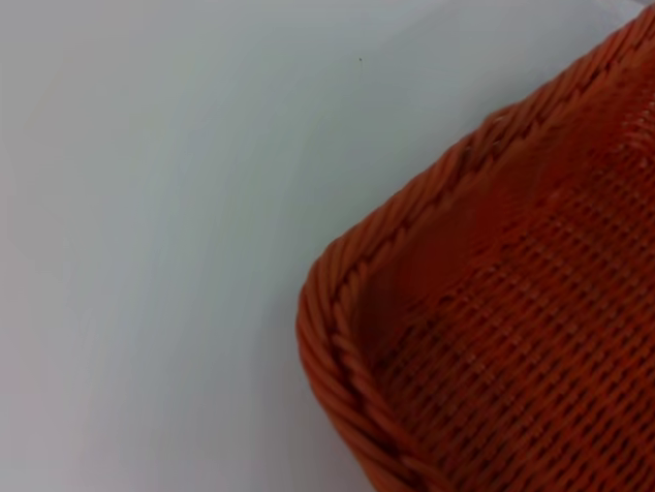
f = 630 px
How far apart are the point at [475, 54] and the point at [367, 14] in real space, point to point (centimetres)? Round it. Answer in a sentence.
The Euclidean distance from the point at [475, 54] to the point at [367, 14] measures 7 cm.
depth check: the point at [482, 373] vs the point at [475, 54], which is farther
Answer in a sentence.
When the point at [482, 373] and the point at [475, 54] are compared by camera distance, the farther is the point at [475, 54].
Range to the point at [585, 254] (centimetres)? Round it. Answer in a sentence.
The range from the camera to the point at [585, 254] is 32 cm.
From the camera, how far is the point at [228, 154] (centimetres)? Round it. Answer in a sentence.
The depth of the point at [228, 154] is 29 cm.
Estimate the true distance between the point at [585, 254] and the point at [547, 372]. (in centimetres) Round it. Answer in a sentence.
The direct distance between the point at [585, 254] and the point at [547, 372] works out to 7 cm.
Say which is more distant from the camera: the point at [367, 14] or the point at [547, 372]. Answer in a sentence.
Between the point at [367, 14] and the point at [547, 372], the one lying at greater depth is the point at [367, 14].
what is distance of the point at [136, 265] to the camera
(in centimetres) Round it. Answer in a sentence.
From the lens, the point at [136, 265] is about 26 cm away.
